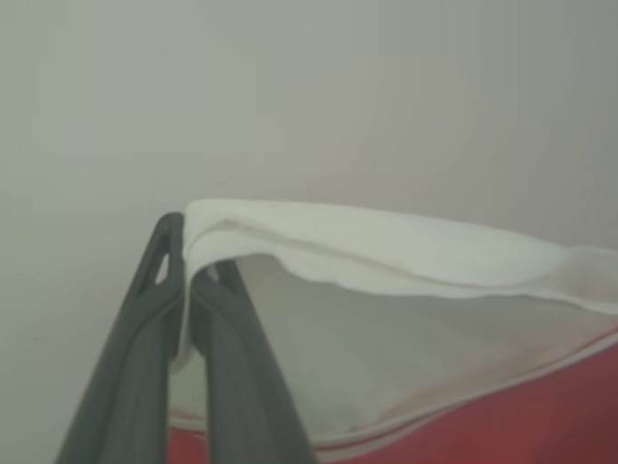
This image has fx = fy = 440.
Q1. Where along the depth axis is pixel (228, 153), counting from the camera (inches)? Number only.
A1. 10.5

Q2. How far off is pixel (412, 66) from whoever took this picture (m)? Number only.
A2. 0.285

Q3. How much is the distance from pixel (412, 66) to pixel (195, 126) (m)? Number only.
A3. 0.139

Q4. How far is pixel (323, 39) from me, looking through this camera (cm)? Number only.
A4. 26.4

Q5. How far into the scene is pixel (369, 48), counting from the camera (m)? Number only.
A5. 0.274

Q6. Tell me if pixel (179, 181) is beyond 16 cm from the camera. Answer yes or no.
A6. yes

